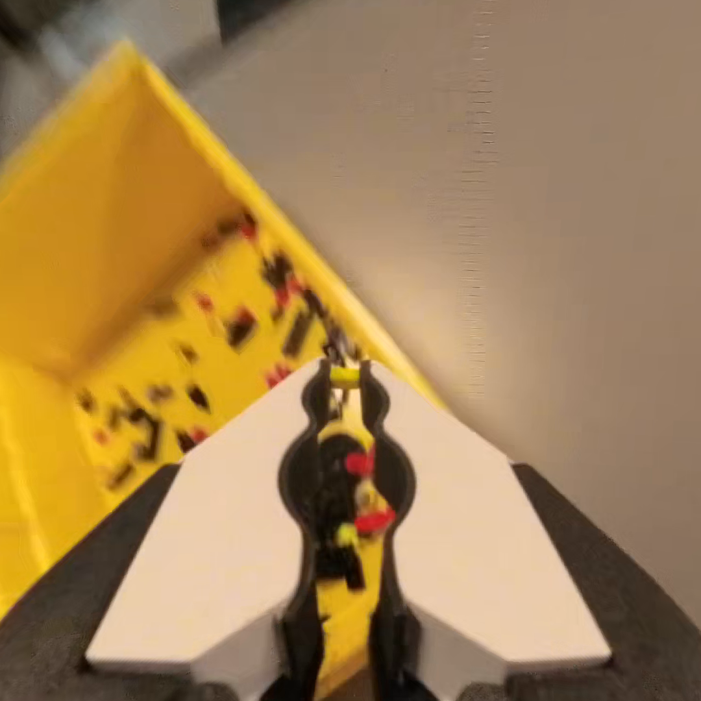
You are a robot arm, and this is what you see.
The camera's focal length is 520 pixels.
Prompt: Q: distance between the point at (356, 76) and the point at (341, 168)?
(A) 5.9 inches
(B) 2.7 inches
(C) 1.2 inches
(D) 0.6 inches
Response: (B)

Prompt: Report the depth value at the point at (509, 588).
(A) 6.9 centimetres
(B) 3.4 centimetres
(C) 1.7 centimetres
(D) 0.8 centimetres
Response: (A)

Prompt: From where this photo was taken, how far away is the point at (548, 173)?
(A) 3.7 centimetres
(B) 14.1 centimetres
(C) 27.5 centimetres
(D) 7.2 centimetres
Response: (C)

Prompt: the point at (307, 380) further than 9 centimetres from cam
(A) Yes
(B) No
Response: (A)

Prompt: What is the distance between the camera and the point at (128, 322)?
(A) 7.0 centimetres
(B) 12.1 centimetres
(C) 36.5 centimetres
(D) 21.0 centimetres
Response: (C)

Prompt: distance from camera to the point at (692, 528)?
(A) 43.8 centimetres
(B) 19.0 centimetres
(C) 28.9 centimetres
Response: (B)

